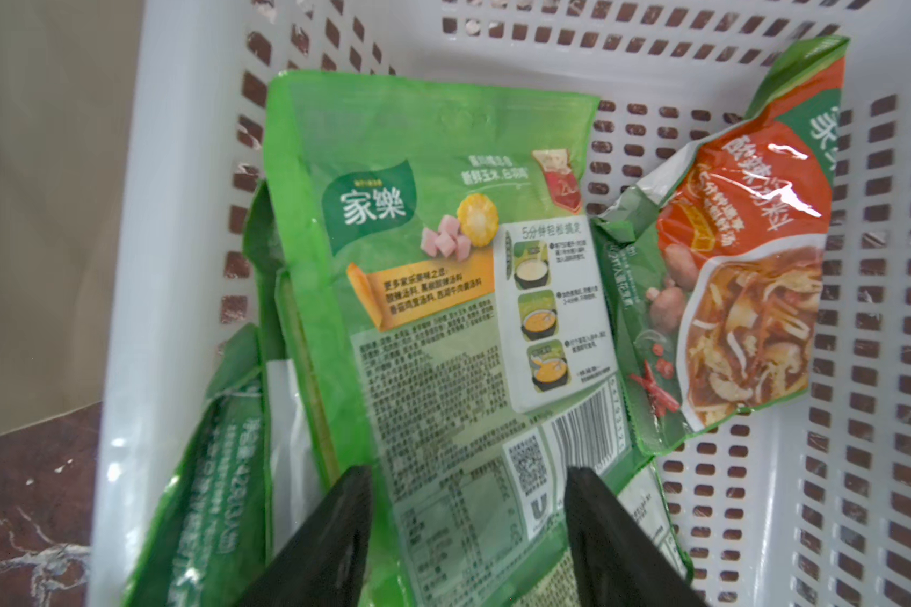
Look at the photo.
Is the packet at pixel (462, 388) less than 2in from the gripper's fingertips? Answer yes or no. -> Yes
